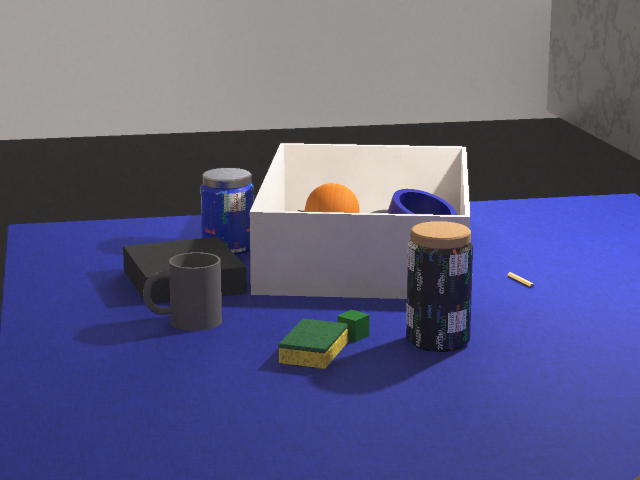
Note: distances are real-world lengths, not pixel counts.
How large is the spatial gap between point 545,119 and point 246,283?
5092 millimetres

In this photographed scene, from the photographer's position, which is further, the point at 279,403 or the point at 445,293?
the point at 445,293

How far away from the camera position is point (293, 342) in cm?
180.1

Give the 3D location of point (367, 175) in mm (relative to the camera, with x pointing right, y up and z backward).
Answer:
(77, 105, -2392)

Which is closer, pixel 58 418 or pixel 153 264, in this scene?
pixel 58 418

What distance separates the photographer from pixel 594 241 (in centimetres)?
228.6

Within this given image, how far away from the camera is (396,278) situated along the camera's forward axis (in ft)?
6.643

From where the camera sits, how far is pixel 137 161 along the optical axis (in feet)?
20.334

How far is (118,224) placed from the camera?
93.43 inches

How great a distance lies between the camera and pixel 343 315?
6.183 ft

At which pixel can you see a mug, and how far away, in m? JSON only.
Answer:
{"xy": [190, 291], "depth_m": 1.898}

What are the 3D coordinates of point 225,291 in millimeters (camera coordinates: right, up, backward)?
(-131, -71, -2043)

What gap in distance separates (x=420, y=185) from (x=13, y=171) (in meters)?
3.921

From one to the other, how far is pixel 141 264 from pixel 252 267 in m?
0.156

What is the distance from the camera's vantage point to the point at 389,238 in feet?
6.590

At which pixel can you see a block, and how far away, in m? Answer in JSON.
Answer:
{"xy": [355, 324], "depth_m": 1.867}

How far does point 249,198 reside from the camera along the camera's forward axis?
2206mm

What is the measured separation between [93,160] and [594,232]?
162.87 inches

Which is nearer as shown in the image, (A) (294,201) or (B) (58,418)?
(B) (58,418)
